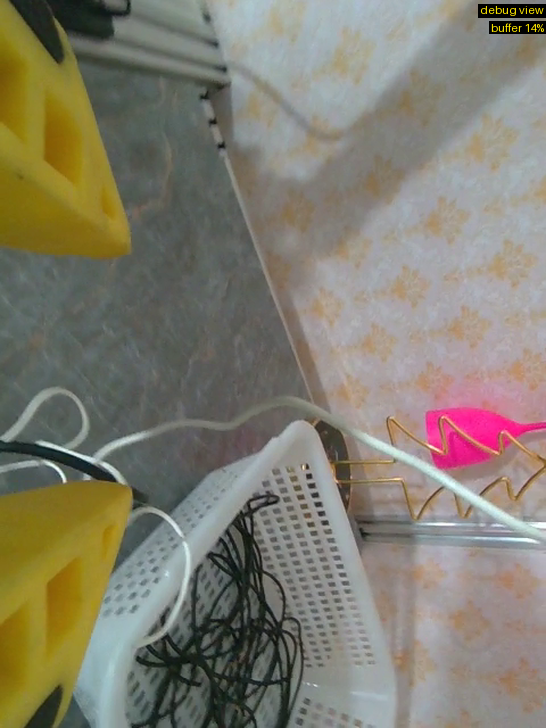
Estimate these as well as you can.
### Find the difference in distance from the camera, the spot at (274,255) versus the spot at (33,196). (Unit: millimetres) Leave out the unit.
598

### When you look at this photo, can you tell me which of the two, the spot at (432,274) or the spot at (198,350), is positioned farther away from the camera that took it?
spot at (432,274)

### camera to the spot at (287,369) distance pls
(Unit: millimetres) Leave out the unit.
591

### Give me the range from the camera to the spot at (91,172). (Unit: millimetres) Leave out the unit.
73

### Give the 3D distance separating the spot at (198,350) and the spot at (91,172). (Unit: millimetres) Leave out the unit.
372

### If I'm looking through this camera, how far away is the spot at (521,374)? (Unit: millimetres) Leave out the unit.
587

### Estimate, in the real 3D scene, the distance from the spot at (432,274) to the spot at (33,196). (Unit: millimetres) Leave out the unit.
579

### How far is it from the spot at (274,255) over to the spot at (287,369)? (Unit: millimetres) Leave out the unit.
184

